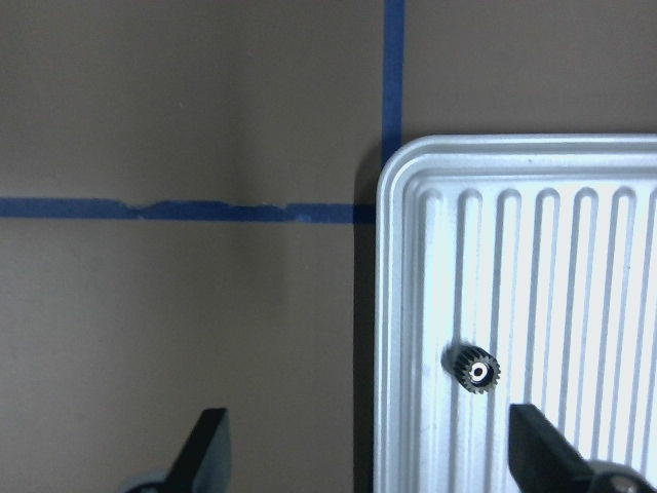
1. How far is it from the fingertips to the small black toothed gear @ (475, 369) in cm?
That's about 11.0 centimetres.
